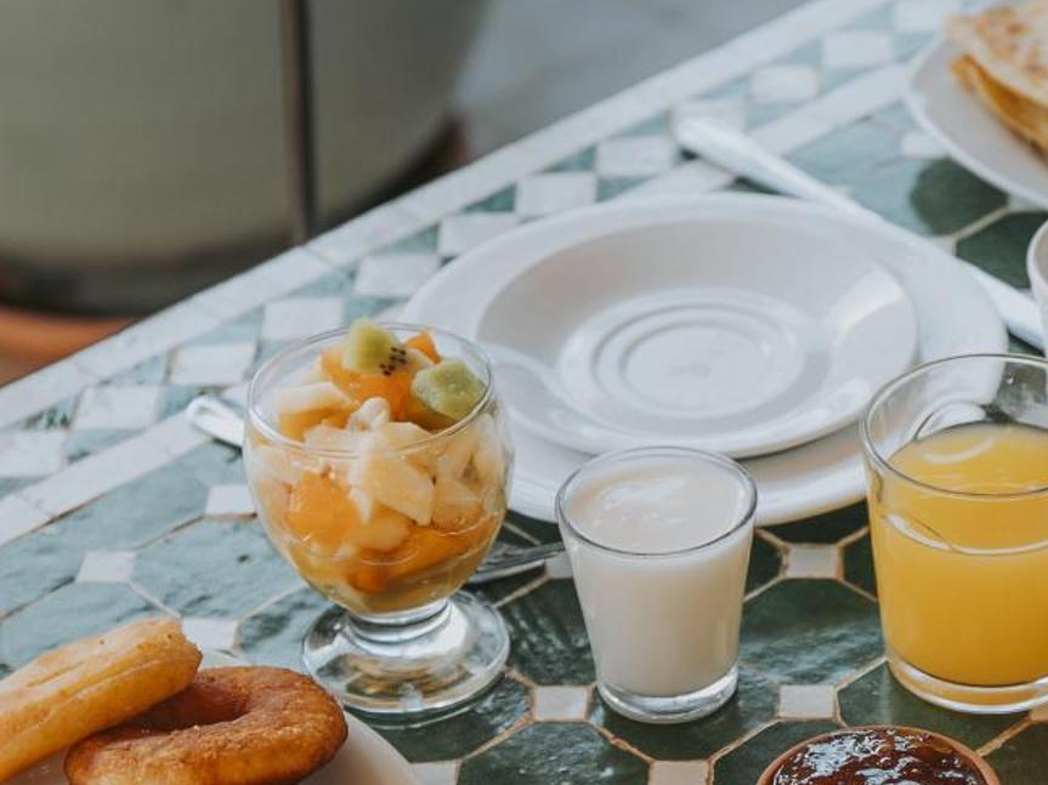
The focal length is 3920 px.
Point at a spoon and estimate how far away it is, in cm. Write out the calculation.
Position in the image: (497, 552)
Edges: (191, 407), (541, 572)
Size in the image = sqrt((541 - 191)^2 + (572 - 407)^2) = 387 px
True size: about 12.4 cm
Depth = focal length * true size / size in the image = 3920 * 12.4 / 387 = 125.6 cm
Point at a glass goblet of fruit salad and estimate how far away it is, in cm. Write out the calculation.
Position in the image: (385, 506)
Edges: (356, 326), (419, 715)
Size in the image = sqrt((419 - 356)^2 + (715 - 326)^2) = 394 px
True size: about 11.6 cm
Depth = focal length * true size / size in the image = 3920 * 11.6 / 394 = 115.4 cm
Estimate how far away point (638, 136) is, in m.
1.461
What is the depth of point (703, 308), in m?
1.335
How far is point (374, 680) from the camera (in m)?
1.199
